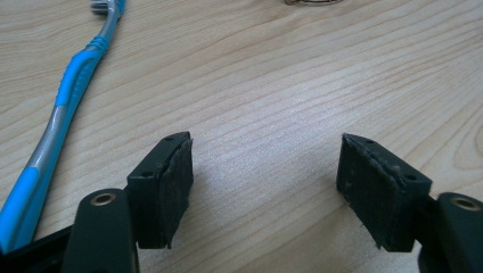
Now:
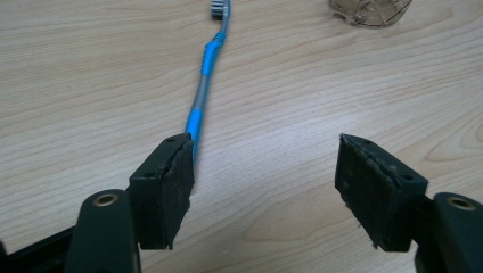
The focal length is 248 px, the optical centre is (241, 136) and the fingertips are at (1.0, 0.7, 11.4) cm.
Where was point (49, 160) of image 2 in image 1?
out of view
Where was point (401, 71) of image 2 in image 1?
[362, 60]
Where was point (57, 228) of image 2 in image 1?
out of view
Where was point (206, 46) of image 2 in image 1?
[72, 60]
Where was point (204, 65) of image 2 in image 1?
[60, 91]
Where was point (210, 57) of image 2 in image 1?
[71, 77]
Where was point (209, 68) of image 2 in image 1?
[67, 95]
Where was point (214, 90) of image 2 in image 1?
[83, 125]
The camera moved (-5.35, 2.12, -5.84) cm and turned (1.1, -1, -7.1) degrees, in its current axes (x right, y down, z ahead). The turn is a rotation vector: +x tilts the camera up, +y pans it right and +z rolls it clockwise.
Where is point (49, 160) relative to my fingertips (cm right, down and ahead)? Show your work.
Same point in image 1: out of view, so can't triangulate
Estimated depth ≈ 14.4 cm
Right of the camera ≈ -11.3 cm
Down from the camera ≈ 1.4 cm
From the fingertips = (right, down, depth) − fingertips = (-11.3, 1.4, 14.4) − (1.0, 0.7, 11.4) = (-12.3, 0.7, 3.0) cm
If I closed now, would that point be between the fingertips? no
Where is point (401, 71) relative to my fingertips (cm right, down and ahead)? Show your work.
Same point in image 1: (362, 60)
Lens distortion: small
With the camera's turn undone = (362, 60) rotated by (-1.1, 1, 7.1) degrees = (375, 80)
Shift in x = 375 − 401 = -26 px
Pixels from centre = 375 − 241 = 134 px
Depth = (focal length × move right − pixels from centre × move ahead) / shift = (248 × (-5.35) − 134 × (-5.84)) / (-26) = (-1326.8 − (-782.56)) / (-26) = -544.24 / (-26) = 20.9 cm
Right of the camera ≈ 13.6 cm
Down from the camera ≈ -5.6 cm
From the fingertips = (right, down, depth) − fingertips = (13.6, -5.6, 20.9) − (1.0, 0.7, 11.4) = (12.6, -6.3, 9.5) cm
If I closed now, would that point be between the fingertips? no
